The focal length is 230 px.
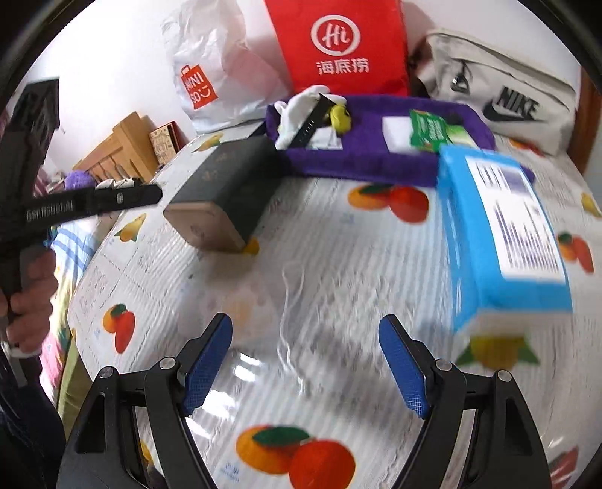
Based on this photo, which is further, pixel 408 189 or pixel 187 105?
pixel 187 105

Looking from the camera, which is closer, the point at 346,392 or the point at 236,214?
the point at 346,392

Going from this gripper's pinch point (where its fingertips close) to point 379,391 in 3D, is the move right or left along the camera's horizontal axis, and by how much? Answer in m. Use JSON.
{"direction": "right", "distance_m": 0.047}

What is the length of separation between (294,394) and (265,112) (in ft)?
1.557

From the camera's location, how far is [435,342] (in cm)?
13.6

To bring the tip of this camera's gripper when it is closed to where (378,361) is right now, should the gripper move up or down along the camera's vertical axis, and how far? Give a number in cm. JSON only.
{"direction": "down", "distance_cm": 3.4}

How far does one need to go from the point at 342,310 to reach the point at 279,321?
0.159 feet

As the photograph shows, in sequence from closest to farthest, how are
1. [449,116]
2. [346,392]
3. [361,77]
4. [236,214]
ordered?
1. [346,392]
2. [236,214]
3. [449,116]
4. [361,77]

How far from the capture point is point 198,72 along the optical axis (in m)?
0.303

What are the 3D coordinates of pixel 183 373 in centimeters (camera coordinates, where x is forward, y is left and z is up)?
(6.5, 4.2, -4.1)

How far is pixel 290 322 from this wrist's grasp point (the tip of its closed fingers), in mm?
45

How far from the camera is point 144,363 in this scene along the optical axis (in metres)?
0.171

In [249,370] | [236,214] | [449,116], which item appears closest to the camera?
[249,370]

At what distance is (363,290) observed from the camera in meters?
0.173

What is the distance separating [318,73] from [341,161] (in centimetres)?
26.6

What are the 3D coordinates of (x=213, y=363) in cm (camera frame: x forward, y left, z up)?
(8.5, 3.9, -4.6)

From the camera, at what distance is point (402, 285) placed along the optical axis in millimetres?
168

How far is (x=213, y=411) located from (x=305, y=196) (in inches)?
8.88

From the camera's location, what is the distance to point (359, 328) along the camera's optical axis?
156 mm

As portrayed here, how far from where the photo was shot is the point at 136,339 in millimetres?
188

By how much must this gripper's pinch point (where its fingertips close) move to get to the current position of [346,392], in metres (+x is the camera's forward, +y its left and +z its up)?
(0.003, -0.025, -0.053)

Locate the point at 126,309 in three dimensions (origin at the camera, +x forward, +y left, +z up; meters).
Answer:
(0.215, 0.219, -0.064)

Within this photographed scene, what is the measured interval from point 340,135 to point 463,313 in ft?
0.943

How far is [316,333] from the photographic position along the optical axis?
161 millimetres

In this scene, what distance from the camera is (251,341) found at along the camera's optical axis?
167mm

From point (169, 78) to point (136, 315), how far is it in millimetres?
768

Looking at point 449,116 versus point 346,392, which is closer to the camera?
point 346,392
